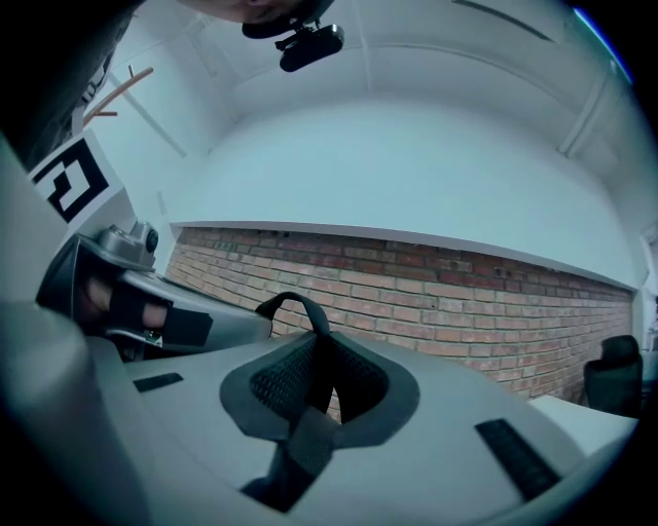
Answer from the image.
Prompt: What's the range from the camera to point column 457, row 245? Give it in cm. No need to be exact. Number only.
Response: 51

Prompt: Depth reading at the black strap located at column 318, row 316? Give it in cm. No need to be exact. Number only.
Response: 11

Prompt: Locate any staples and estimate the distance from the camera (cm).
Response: Staples not found

